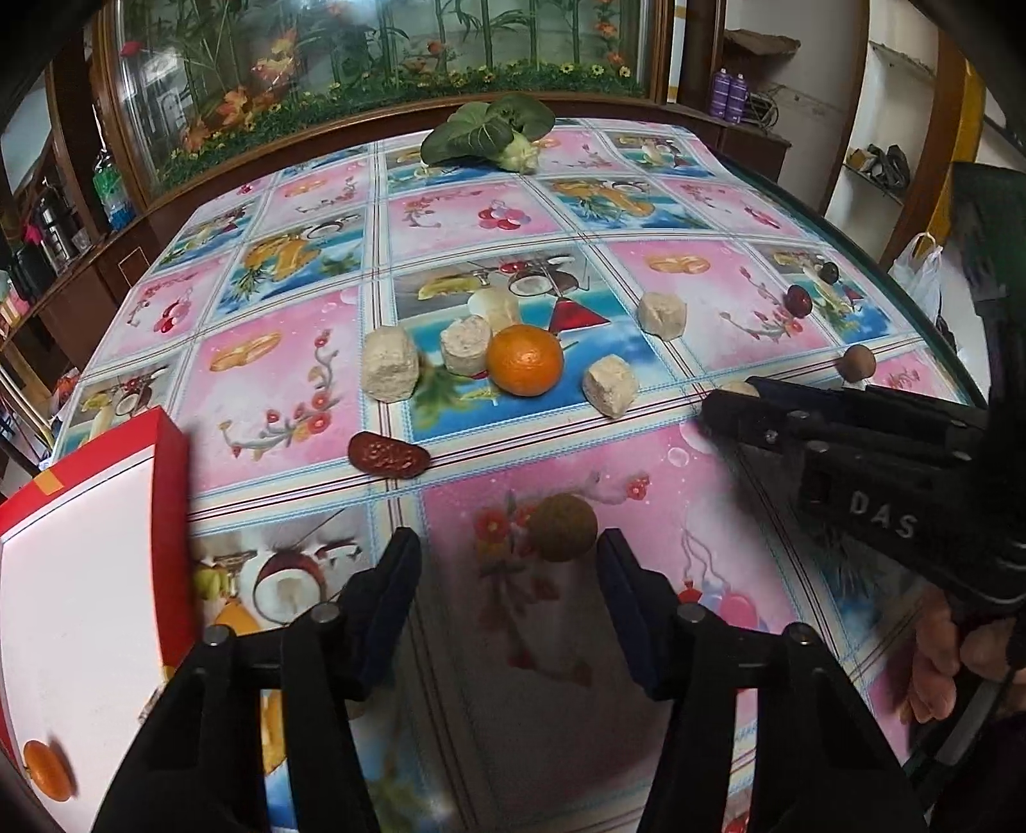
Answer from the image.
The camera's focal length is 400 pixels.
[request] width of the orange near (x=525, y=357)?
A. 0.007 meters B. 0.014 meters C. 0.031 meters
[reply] C
